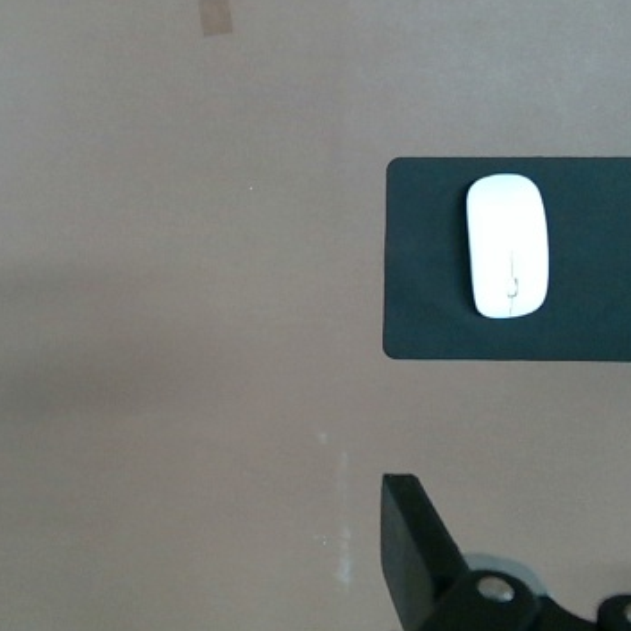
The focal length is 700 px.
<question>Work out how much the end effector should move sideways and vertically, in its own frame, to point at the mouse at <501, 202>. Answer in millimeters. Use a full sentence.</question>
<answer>The alignment correction needed for the mouse at <501, 202> in gripper coordinates is 222 mm to the right and 49 mm up.</answer>
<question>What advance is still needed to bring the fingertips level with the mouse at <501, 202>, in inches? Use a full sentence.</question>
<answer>The axial distance from the jaws to the mouse at <501, 202> is 14.5 in.</answer>
